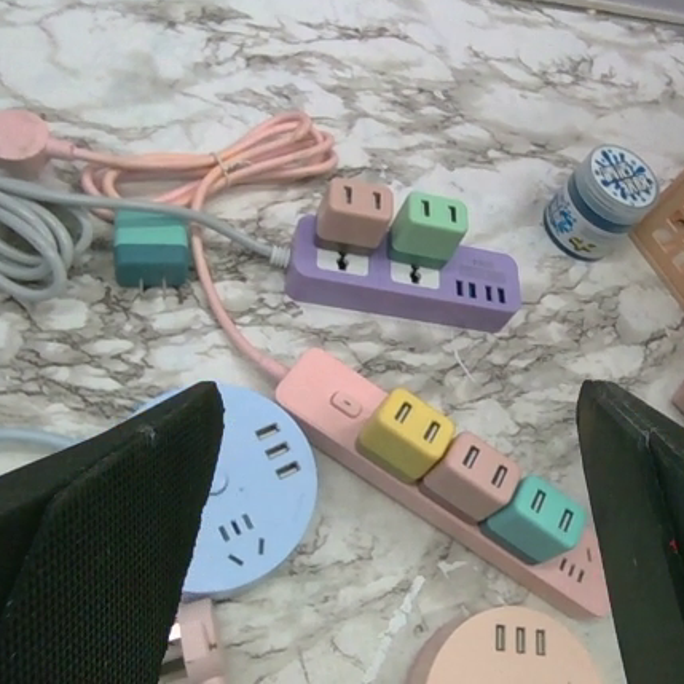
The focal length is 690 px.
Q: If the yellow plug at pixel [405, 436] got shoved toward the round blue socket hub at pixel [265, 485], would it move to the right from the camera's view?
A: no
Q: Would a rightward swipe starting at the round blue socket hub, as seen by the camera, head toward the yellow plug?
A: yes
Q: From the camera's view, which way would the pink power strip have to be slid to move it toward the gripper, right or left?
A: right
